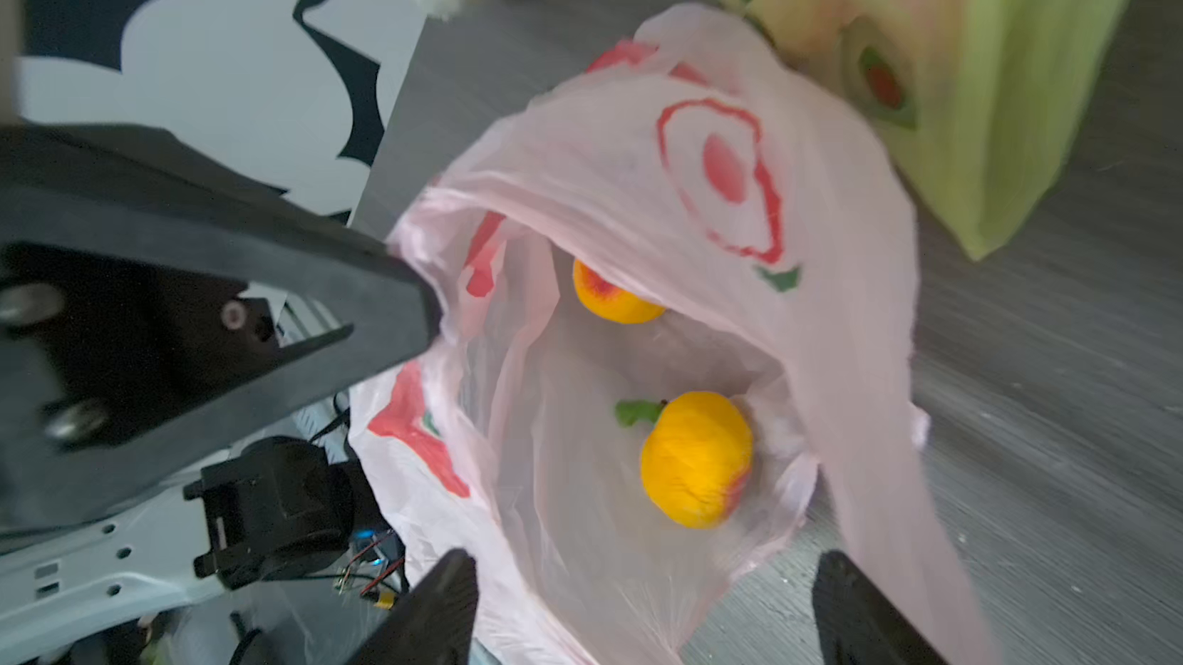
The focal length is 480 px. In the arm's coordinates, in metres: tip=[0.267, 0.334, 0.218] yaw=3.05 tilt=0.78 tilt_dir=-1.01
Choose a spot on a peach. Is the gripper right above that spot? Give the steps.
Peach: at (696, 457)
Going straight down, the gripper lands at: (847, 442)
Error right in the picture ≈ -0.041 m
Error up in the picture ≈ 0.003 m
Picture right, in the arm's axes = (cos(yaw), sin(yaw)) = (cos(3.05), sin(3.05)) = (-0.996, 0.091)
Picture up, in the arm's axes = (-sin(yaw), cos(yaw)) = (-0.091, -0.996)
Move = error right × picture right + error up × picture up = -0.041 × (-0.996, 0.091) + 0.003 × (-0.091, -0.996) = (0.041, -0.007) m
Target = tip + move = (0.267, 0.334) + (0.041, -0.007) = (0.308, 0.327) m
Length of the move = √(0.041² + (-0.007)²) = 0.042 m
Lined up (within 0.02 m)? 0.042 ≥ 0.02, so no
